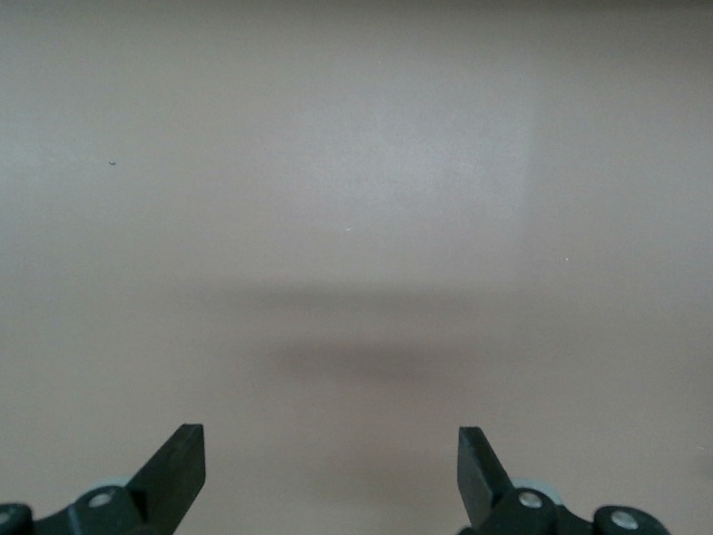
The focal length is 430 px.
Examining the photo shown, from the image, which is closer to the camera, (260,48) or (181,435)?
(181,435)

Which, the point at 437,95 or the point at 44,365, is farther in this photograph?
the point at 44,365

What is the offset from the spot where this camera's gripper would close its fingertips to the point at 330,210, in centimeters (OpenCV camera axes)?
(-2.6, -13.9, 37.2)

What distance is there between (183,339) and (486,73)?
0.504 meters

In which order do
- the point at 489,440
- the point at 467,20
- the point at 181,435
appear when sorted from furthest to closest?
the point at 489,440
the point at 467,20
the point at 181,435

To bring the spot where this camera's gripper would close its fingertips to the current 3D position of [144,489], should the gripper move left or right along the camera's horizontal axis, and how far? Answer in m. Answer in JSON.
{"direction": "left", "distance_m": 0.047}

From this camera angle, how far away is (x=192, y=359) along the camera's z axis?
1.878ft

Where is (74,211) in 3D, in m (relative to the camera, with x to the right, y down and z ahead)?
(-0.368, -0.079, 0.551)

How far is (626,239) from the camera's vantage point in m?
0.525

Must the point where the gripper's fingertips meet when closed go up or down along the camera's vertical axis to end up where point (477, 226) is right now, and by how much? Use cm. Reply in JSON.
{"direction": "up", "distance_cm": 11.8}

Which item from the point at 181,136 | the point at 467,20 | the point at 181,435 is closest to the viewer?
the point at 181,435

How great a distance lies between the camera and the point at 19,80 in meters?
0.531

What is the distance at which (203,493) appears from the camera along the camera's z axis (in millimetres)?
597

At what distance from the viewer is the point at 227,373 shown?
573 millimetres

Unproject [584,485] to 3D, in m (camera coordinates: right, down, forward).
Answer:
(0.300, 0.285, 0.572)

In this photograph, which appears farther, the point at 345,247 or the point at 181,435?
the point at 345,247

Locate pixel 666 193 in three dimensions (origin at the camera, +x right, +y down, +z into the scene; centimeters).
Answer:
(36.9, -9.5, 51.5)

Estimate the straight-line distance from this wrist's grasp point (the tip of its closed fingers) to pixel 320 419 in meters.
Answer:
0.435

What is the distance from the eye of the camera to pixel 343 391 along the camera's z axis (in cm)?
56.9

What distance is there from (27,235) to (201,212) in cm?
23.6

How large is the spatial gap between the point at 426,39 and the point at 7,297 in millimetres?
632

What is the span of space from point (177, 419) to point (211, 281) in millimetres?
199

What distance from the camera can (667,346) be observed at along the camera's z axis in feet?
1.776

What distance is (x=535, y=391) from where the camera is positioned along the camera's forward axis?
0.557 meters

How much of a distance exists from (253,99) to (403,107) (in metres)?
0.182

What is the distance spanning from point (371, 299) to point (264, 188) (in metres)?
0.192

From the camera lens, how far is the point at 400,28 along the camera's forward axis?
1.647 feet
